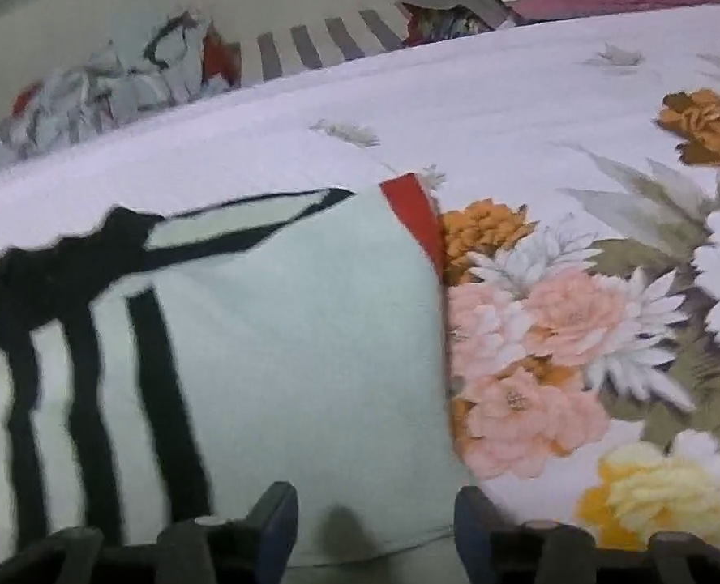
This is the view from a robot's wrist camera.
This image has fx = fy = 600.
In this image, the depth of point [39, 27] is roughly 1.573 m.
From where the picture was taken, point [43, 232] is about 0.397 m away.
In this image, the depth of point [571, 44] is roughly 0.464 m.
